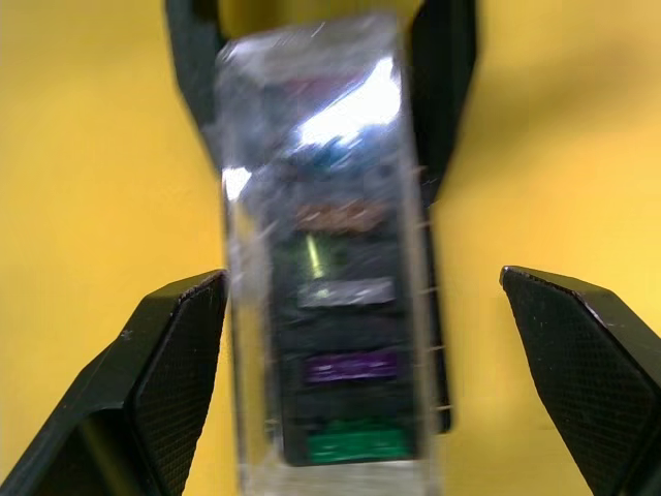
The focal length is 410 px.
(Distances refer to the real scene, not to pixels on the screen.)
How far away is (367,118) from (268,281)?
0.145ft

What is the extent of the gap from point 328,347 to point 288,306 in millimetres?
13

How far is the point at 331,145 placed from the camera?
9.5cm

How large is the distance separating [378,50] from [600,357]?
0.257ft

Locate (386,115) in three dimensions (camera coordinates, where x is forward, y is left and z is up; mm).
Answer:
(94, -13, 30)

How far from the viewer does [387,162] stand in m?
0.093

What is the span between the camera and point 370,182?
0.304 feet

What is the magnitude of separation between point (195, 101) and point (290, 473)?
96 mm

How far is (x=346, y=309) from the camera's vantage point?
9.0 cm

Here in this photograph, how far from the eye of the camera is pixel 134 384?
2.29 inches

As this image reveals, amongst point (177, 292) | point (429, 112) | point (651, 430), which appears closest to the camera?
point (651, 430)

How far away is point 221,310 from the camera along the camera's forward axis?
3.83 inches

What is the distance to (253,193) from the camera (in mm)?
96

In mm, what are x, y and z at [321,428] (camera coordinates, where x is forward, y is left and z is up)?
(90, 2, -41)

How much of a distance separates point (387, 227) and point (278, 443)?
55mm

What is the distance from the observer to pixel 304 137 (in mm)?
95

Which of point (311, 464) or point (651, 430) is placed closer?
point (651, 430)

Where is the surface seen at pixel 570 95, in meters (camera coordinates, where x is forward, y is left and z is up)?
(0.119, -0.072, 0.045)

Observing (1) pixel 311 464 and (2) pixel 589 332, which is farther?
(1) pixel 311 464

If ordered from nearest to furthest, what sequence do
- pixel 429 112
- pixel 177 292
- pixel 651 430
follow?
1. pixel 651 430
2. pixel 177 292
3. pixel 429 112

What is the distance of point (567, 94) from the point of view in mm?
119

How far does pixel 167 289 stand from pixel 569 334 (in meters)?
0.079
